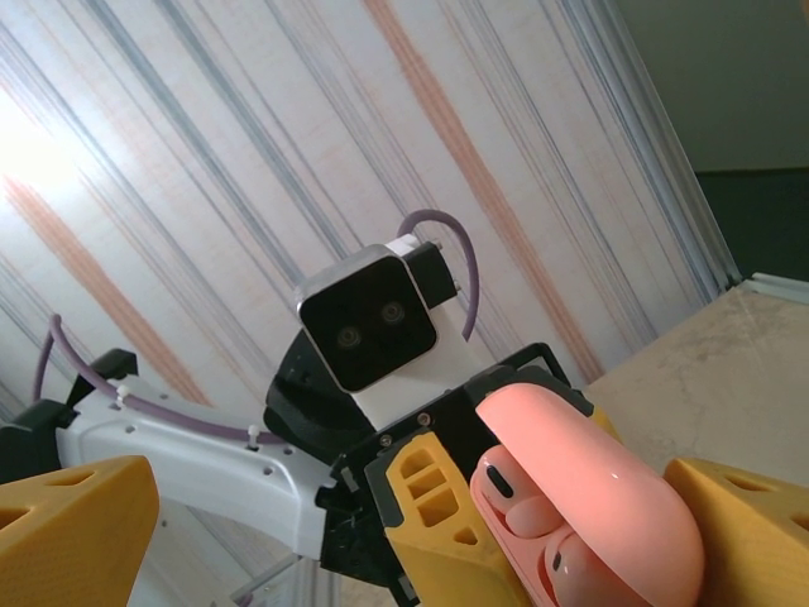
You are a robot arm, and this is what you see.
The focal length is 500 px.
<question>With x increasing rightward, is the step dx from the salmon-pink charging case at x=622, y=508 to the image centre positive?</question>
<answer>no</answer>
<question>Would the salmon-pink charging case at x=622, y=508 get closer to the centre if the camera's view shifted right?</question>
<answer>yes</answer>
